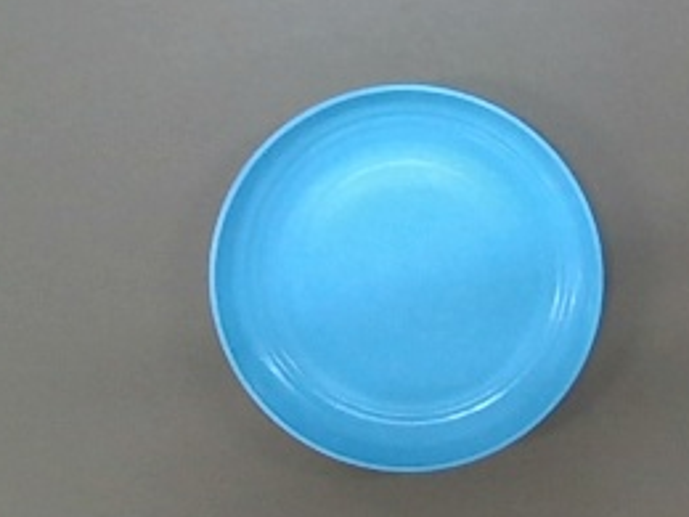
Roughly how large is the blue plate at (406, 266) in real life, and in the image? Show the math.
Physical span ≈ 19.8 cm
Opposite edges: (210, 278), (602, 278)
Span in the image = 602 - 210 = 392 px
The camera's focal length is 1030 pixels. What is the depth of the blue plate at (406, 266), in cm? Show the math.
Distance from the camera = focal length · physical span / span in the image = 1030 · 19.8 / 392 = 52.0 cm
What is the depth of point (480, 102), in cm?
50.6
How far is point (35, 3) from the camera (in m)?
0.527
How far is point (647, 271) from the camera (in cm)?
53.6
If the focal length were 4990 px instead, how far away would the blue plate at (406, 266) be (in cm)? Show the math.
Distance from the camera = focal length · physical span / span in the image = 4990 · 19.8 / 392 = 252.0 cm
